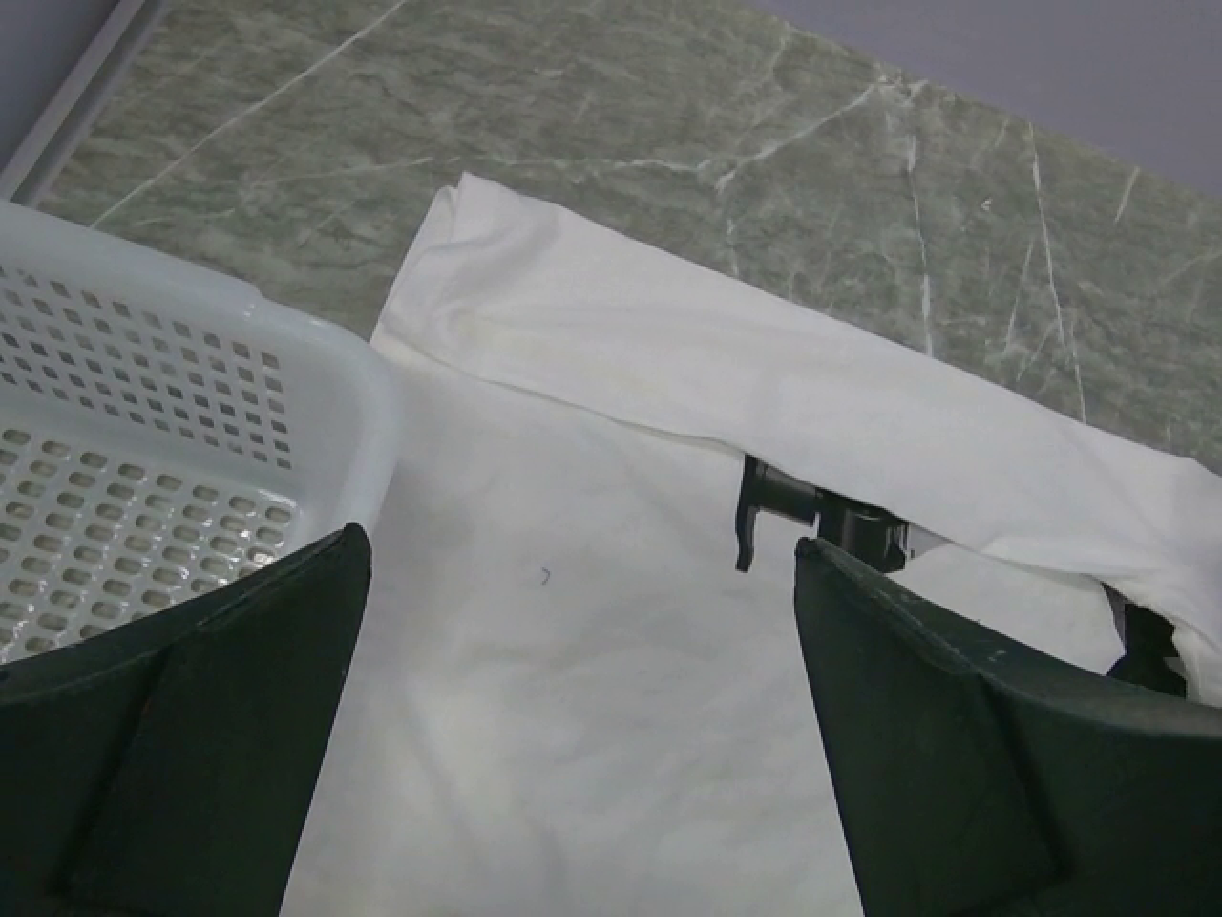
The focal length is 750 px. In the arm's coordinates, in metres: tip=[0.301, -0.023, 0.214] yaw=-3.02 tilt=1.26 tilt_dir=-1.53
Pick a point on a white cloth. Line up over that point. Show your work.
White cloth: at (575, 734)
Going straight down, the gripper lands at: (482, 662)
Error right in the picture ≈ 0.043 m
Error up in the picture ≈ -0.029 m
Picture right, in the arm's axes = (cos(yaw), sin(yaw)) = (cos(-3.02), sin(-3.02)) = (-0.993, -0.121)
Picture up, in the arm's axes = (-sin(yaw), cos(yaw)) = (0.121, -0.993)
Move = error right × picture right + error up × picture up = 0.043 × (-0.993, -0.121) + (-0.029) × (0.121, -0.993) = (-0.046, 0.024) m
New position = tip + move = (0.301, -0.023) + (-0.046, 0.024) = (0.255, 0.001) m
Distance to move = √((-0.046)² + 0.024²) = 0.052 m
Lined up before the move (within 0.02 m)? 0.052 ≥ 0.02, so no
